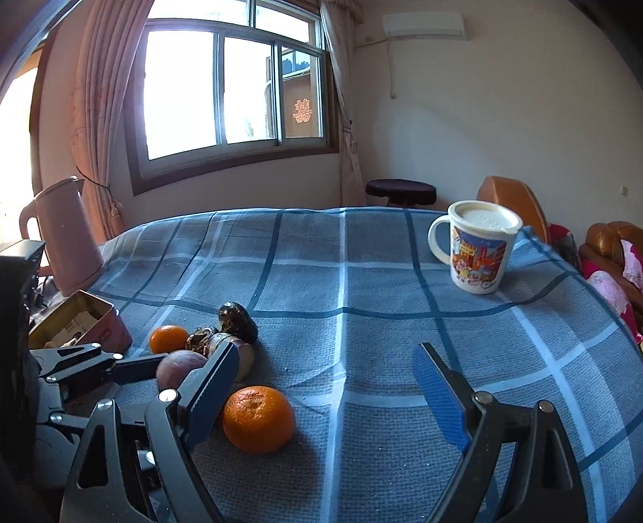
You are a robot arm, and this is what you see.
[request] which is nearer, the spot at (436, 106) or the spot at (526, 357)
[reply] Comparing the spot at (436, 106) and the spot at (526, 357), the smaller distance from the camera belongs to the spot at (526, 357).
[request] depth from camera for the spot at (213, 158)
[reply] The distance from the camera to the spot at (213, 158) is 1.25 metres.
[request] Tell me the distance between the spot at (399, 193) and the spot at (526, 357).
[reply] The straight-line distance between the spot at (399, 193) and the spot at (526, 357) is 1.82 metres.
